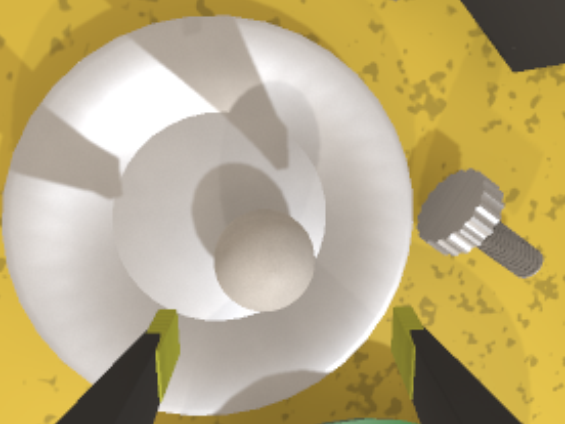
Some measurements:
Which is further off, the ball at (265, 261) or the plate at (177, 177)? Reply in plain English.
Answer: That would be the plate.
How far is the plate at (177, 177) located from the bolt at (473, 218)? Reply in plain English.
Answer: My estimate is 4.8 inches.
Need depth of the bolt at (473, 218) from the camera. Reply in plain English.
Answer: The bolt at (473, 218) sits about 6.9 inches away.
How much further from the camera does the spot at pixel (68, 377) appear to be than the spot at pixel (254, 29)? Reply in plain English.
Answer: 1.1 inches behind.
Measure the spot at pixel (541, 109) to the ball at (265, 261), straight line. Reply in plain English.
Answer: Looks like 6.4 inches.
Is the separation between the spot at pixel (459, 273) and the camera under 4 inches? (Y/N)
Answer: N
